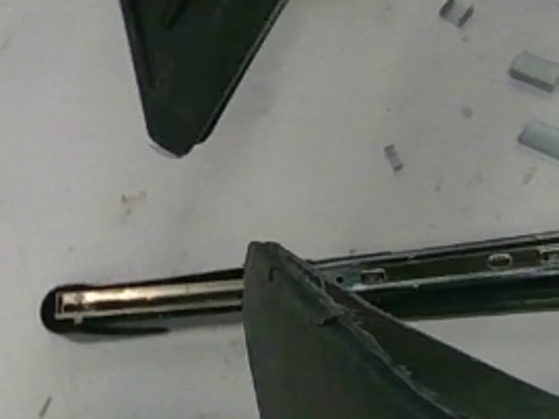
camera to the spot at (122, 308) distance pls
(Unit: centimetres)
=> Estimated at 46.8 centimetres.
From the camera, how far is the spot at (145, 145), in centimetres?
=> Looks like 53.0 centimetres.
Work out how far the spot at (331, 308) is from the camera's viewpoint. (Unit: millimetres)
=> It's about 113 millimetres away.
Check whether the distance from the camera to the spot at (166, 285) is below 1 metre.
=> yes
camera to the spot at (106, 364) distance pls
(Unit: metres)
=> That's 0.488 metres.
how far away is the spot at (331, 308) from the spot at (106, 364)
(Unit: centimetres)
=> Straight line: 39.5 centimetres.
